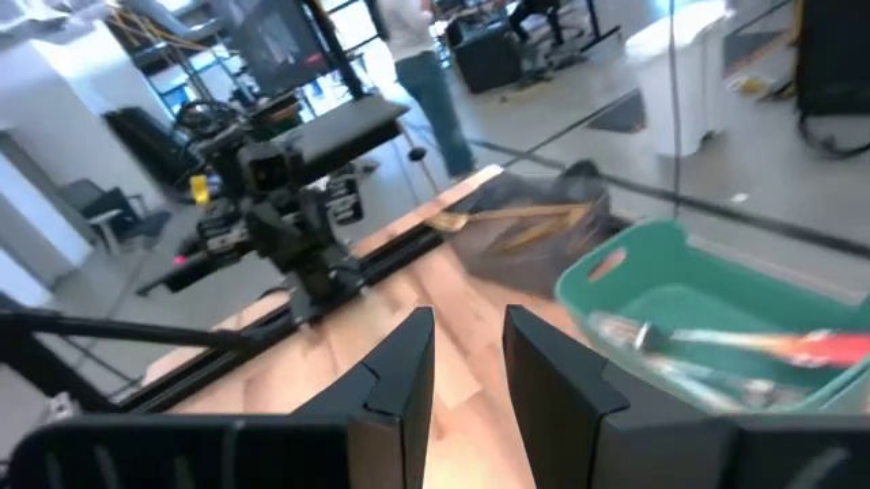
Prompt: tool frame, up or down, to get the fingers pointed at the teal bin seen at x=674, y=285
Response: Down.

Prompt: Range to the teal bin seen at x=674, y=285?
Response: Roughly 43.9cm.

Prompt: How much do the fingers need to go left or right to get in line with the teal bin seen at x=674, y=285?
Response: Right by 23.4cm.

